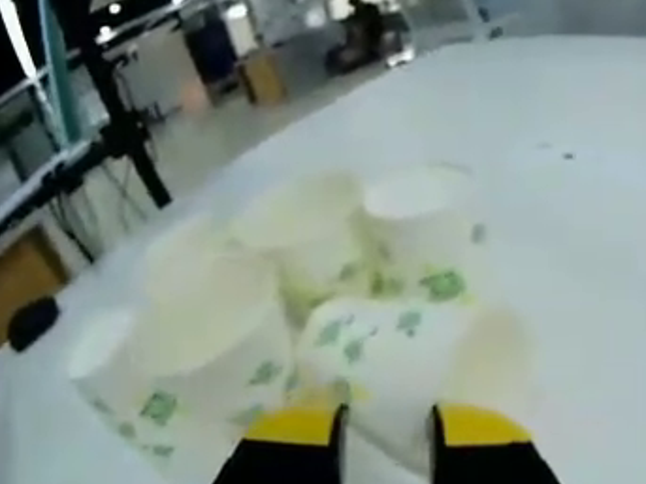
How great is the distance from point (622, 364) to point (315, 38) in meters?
5.456

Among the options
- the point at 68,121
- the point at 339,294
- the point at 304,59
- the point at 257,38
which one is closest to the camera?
the point at 339,294

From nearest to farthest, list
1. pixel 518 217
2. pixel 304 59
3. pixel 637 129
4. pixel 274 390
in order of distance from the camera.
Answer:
pixel 274 390
pixel 518 217
pixel 637 129
pixel 304 59

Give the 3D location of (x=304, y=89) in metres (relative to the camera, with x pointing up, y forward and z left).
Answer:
(1.976, 4.948, 0.284)

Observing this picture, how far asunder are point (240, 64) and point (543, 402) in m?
5.669

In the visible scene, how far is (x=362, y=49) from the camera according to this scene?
4.957m

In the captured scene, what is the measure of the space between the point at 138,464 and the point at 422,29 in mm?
2173

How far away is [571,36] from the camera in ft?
2.208

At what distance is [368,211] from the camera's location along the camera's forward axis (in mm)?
177

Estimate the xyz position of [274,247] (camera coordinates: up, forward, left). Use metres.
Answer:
(-0.003, 0.182, 0.022)

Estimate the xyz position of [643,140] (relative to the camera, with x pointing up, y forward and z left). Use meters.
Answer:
(0.094, 0.273, -0.292)

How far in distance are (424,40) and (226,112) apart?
408.7 cm

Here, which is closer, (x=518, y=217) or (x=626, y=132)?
(x=518, y=217)

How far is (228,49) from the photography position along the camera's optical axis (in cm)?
542.9

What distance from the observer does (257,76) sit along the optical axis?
16.218 feet

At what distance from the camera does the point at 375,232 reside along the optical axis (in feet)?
0.577

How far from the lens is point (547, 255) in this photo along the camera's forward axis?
0.220 meters

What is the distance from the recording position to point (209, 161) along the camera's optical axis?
3.947 meters

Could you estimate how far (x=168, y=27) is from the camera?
5135mm

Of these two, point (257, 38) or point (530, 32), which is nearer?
point (530, 32)

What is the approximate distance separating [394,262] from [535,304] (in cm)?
8.9

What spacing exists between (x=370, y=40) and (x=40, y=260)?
4812mm

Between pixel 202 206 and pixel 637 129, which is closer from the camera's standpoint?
pixel 637 129
